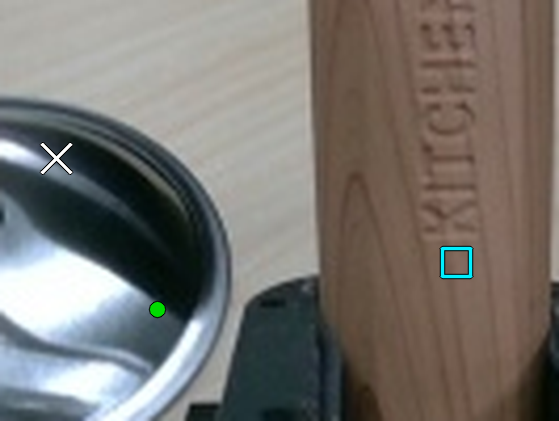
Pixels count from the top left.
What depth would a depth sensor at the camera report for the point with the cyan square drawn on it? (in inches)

3.4 inches

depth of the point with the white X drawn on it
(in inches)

11.9 inches

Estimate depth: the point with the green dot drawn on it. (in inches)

10.6 inches

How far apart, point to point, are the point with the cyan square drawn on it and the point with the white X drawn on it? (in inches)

9.2 inches

